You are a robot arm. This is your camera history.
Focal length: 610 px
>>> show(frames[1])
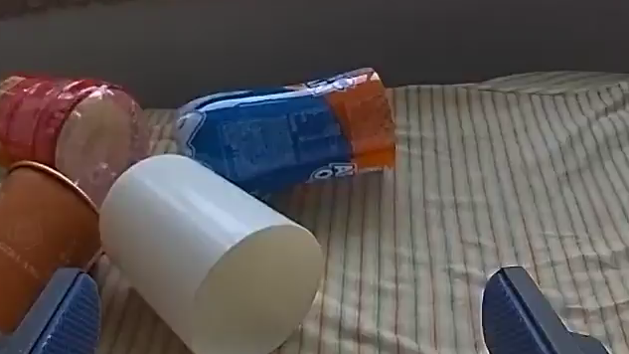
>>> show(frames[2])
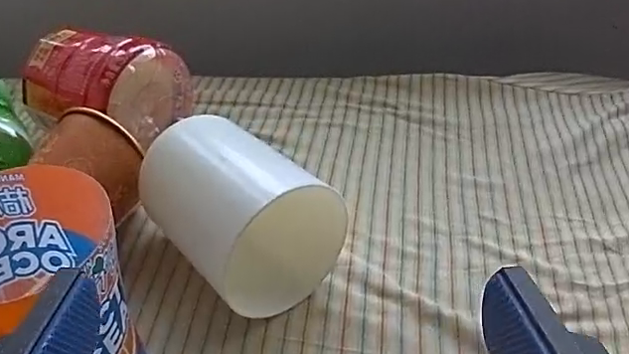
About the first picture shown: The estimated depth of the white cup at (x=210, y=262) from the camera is 0.227 m.
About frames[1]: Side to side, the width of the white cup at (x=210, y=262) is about 0.066 m.
